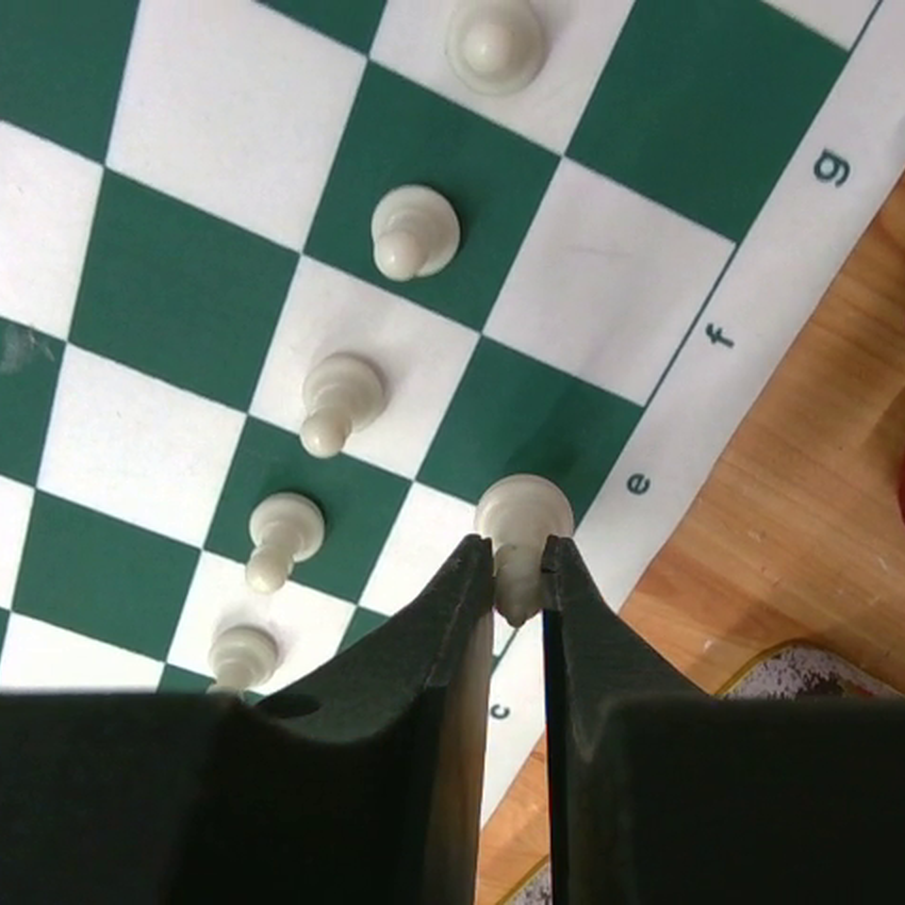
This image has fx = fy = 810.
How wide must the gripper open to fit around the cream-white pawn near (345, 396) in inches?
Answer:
That'd be about 0.6 inches.
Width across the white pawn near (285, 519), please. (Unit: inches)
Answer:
About 0.8 inches, judging by the image.
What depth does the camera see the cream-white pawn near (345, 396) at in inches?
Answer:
It's 6.2 inches away.
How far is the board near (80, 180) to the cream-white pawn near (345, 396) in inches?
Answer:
Around 2.4 inches.
